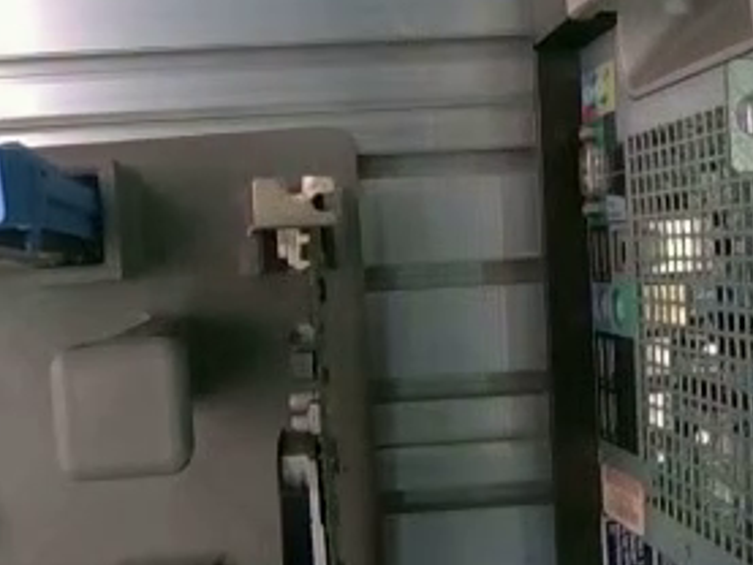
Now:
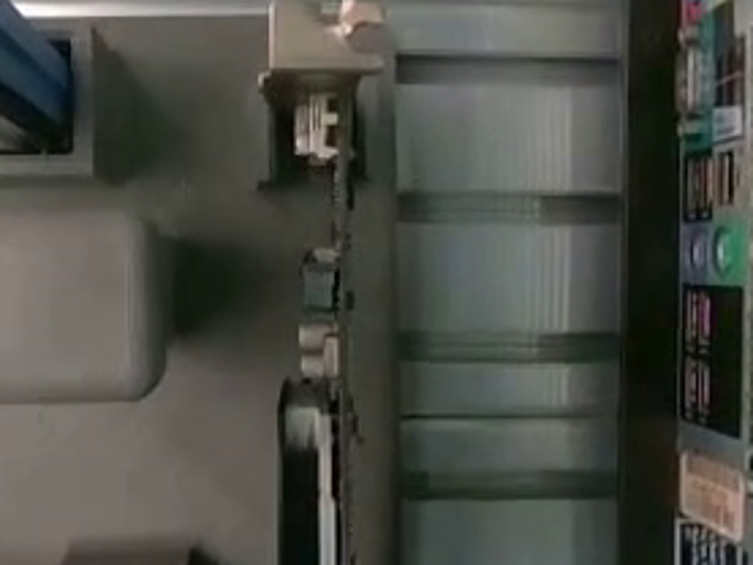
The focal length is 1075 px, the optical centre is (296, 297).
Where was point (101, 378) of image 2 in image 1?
[152, 462]
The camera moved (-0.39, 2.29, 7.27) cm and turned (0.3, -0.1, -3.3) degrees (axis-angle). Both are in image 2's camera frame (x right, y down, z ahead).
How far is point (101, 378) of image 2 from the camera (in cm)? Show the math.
Same point in image 1: (152, 462)
Lens distortion: small
With the camera's turn undone = (152, 462) rotated by (-0.3, 0.1, 3.3) degrees = (144, 459)
Shift in y = 459 - 378 = 81 px
Pixels from centre = 459 - 297 = 162 px
Depth = (focal length * move down - pixels from centre * move ahead) / shift = (1075 * 2.29 - 162 * 7.27) / 81 = (2461.75 - 1177.74) / 81 = 1284.01 / 81 = 15.9 cm
